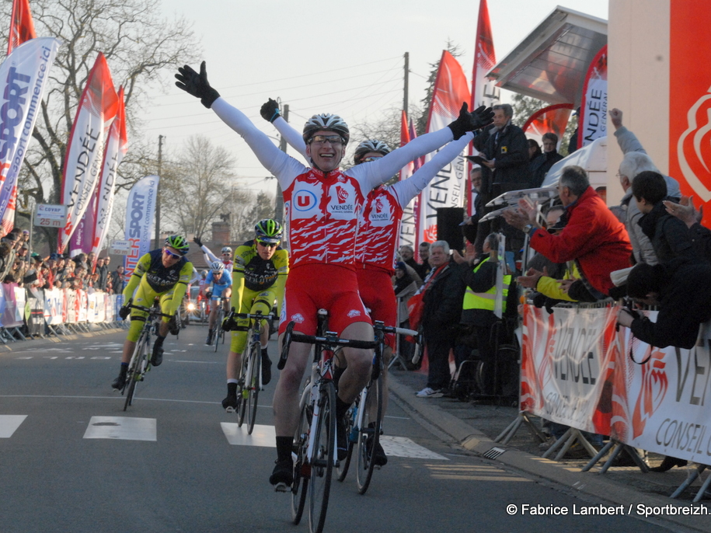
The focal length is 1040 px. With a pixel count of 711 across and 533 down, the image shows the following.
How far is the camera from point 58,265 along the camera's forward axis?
28.2 metres

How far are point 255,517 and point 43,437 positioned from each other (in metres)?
3.38

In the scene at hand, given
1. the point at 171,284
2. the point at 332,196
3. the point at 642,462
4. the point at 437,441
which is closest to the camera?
the point at 332,196

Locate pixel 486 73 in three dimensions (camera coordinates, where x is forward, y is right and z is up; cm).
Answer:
(2017, 254, 376)

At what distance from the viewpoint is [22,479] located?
6524 mm

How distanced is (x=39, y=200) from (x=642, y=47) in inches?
1801

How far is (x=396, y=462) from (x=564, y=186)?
102 inches

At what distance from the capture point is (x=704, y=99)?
442 inches

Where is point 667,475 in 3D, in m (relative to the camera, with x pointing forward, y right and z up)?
(7.56, 2.28, -1.52)

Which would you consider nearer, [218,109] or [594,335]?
[218,109]

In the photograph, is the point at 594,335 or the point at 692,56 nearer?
the point at 594,335

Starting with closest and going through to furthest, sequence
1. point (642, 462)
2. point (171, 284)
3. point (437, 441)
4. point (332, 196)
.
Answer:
point (332, 196)
point (642, 462)
point (437, 441)
point (171, 284)

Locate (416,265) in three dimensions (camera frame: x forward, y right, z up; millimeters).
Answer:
(19211, 1123, 22)

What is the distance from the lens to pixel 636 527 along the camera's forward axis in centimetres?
587

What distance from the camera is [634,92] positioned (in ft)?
40.5

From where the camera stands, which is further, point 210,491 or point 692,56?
point 692,56

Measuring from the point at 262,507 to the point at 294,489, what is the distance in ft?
1.58

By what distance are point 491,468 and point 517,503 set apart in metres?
1.70

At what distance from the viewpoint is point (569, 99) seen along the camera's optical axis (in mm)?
21731

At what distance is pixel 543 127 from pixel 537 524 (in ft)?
48.8

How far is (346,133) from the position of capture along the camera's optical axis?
6169 millimetres

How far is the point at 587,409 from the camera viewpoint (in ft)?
26.5

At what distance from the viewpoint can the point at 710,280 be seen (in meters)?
6.32
